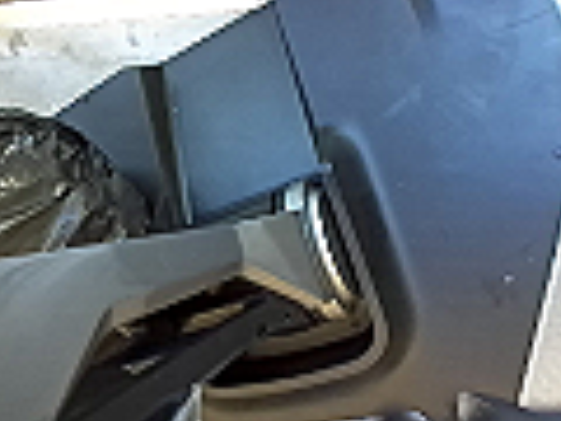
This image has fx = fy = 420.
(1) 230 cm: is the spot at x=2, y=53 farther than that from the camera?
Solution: No
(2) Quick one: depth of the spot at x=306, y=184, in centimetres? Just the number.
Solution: 36.8
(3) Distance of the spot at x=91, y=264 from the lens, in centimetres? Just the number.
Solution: 15.1
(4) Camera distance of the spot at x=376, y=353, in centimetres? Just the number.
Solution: 36.2
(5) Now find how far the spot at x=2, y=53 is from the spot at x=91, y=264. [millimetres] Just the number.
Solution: 1230
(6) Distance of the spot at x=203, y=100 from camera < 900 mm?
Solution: Yes
